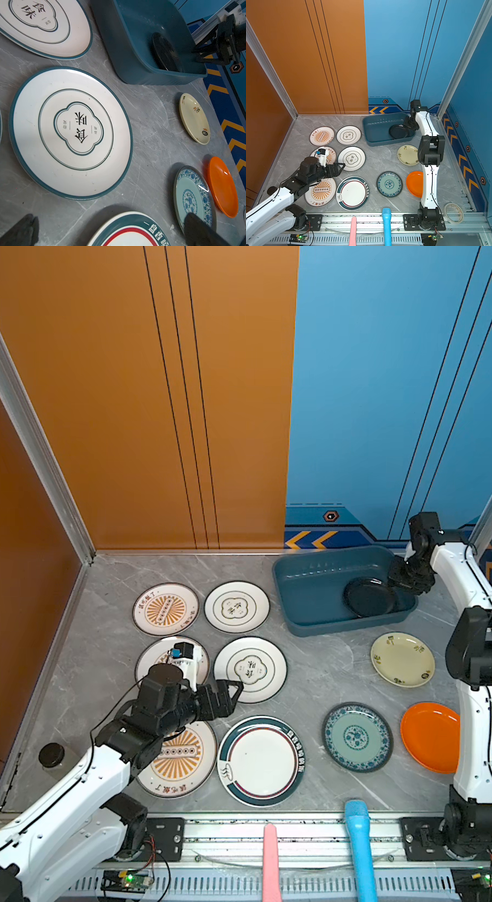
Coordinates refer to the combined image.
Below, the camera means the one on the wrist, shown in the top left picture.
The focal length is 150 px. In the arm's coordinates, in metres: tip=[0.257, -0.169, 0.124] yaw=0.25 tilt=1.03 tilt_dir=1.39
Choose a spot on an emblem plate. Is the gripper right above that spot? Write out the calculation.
Emblem plate: at (72, 132)
Going straight down, the gripper lands at: (52, 217)
Offset right in the image ≈ 0.012 m
Offset up in the image ≈ 0.102 m
Image right, in the arm's axes = (cos(yaw), sin(yaw)) = (cos(0.25), sin(0.25)) = (0.969, 0.247)
Image up, in the arm's axes = (-sin(yaw), cos(yaw)) = (-0.247, 0.969)
Move = offset right × image right + offset up × image up = 0.012 × (0.969, 0.247) + 0.102 × (-0.247, 0.969) = (-0.014, 0.102) m
Goal = tip + move = (0.257, -0.169) + (-0.014, 0.102) = (0.243, -0.067) m
Length of the move = √((-0.014)² + 0.102²) = 0.103 m
Lined up (within 0.02 m)? 0.103 ≥ 0.02, so no
